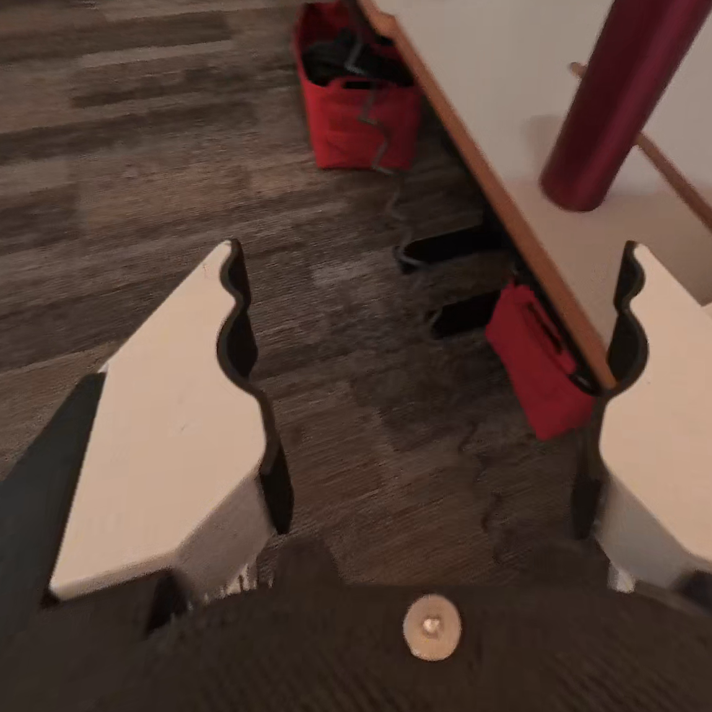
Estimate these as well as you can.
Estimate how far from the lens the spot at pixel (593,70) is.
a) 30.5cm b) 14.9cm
a)
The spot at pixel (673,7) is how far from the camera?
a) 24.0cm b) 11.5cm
a)
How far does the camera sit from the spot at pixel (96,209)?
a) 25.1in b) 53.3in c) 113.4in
b)
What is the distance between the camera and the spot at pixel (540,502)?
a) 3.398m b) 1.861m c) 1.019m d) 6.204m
c)
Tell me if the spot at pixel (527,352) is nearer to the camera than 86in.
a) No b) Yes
b)
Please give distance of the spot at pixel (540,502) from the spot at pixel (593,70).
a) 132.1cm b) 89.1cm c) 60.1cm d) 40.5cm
b)
